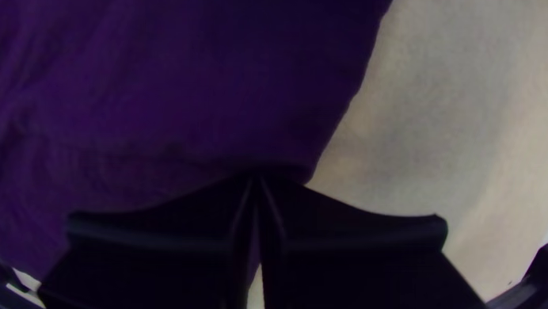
true distance the surface at (236, 24) to the surface at (237, 70)	1.6 cm
farther from lens, the surface at (476, 204) or the surface at (138, 88)	The surface at (476, 204)
farther object (the surface at (474, 131) | the surface at (236, 24))	The surface at (474, 131)
